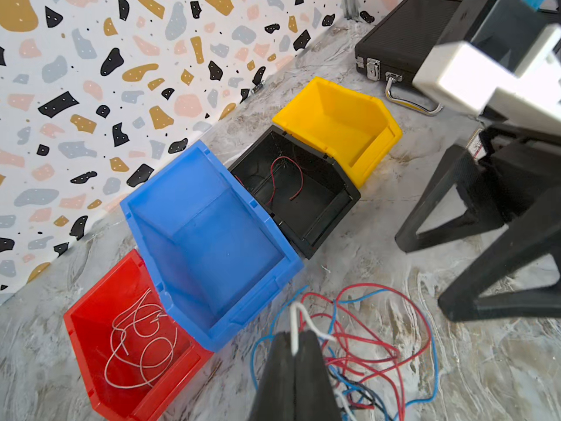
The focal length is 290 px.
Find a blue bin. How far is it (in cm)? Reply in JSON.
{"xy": [219, 258], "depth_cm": 46.6}
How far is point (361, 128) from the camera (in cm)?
51.7
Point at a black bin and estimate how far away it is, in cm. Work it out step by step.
Pixel: (324, 186)
Endpoints: (255, 142), (335, 225)
Size in the image = √((335 − 255)² + (225 − 142)²) = 115 px
True size ≈ 18.0 cm
Depth = focal length × true size / size in the image = 290 × 18.0 / 115 = 45.4 cm
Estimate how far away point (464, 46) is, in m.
0.131
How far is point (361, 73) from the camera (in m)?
0.609
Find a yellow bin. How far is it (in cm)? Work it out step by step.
Pixel: (341, 121)
Endpoints: (301, 91), (384, 155)
Size in the image = √((384 − 301)² + (155 − 91)²) = 105 px
True size ≈ 18.4 cm
Depth = focal length × true size / size in the image = 290 × 18.4 / 105 = 50.8 cm
